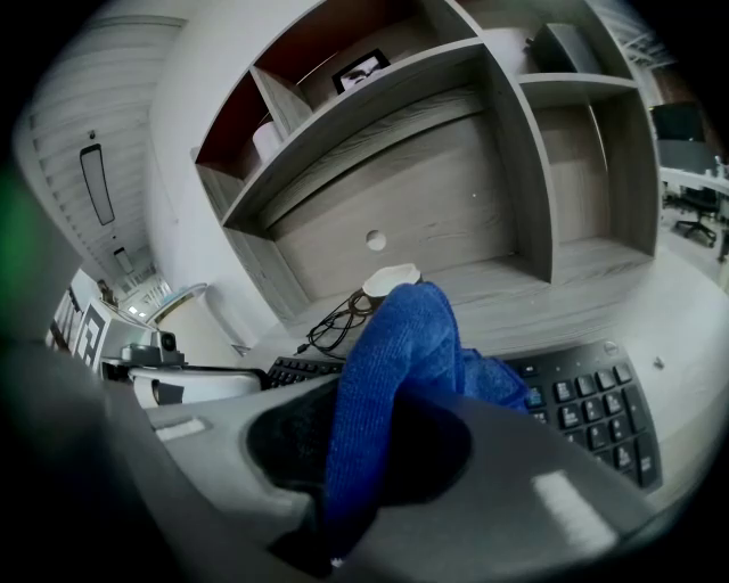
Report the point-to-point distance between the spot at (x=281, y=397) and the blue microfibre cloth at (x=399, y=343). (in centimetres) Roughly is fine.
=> 6 centimeters
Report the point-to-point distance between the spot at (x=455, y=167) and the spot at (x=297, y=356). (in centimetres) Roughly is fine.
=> 47 centimeters
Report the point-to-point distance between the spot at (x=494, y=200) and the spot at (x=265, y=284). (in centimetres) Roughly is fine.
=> 59 centimeters
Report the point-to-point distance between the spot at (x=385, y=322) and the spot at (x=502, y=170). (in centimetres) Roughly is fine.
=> 37 centimeters
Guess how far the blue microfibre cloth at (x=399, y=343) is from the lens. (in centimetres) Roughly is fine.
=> 8 centimeters
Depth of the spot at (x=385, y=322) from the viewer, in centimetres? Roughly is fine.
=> 9 centimeters
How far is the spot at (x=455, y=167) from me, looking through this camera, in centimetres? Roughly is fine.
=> 26 centimeters
